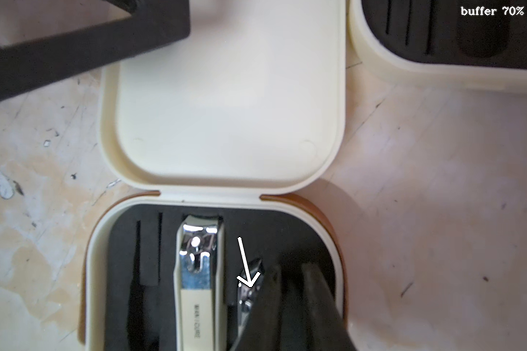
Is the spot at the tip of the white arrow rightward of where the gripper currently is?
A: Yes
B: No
B
